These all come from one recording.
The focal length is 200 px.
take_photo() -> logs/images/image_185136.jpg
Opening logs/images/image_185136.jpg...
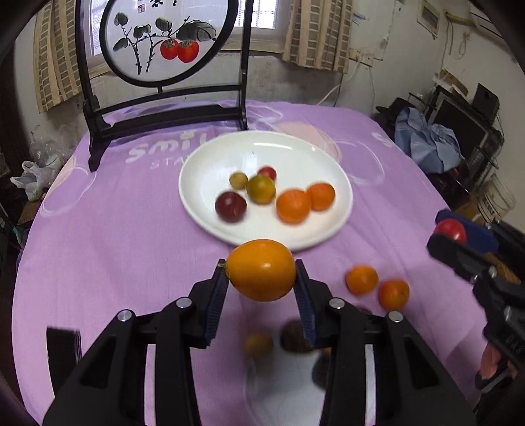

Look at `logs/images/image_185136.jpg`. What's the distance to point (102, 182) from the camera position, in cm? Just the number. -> 28.9
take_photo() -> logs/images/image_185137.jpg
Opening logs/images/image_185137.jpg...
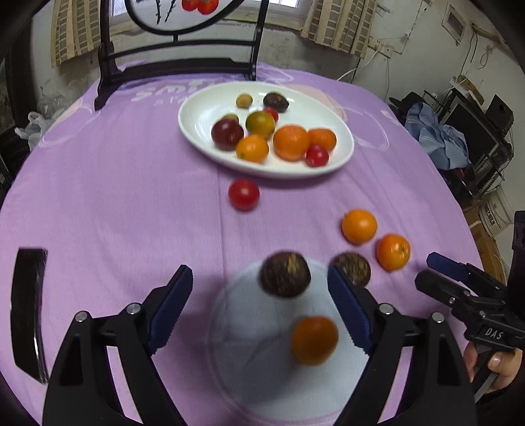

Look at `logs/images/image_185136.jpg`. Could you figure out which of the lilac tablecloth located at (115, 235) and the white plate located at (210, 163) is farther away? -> white plate
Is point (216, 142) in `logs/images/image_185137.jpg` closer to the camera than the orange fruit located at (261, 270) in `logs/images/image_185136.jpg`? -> no
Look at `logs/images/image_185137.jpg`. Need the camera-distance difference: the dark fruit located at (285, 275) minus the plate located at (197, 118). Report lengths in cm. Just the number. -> -10.7
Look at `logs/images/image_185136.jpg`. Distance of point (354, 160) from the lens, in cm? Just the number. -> 37.6
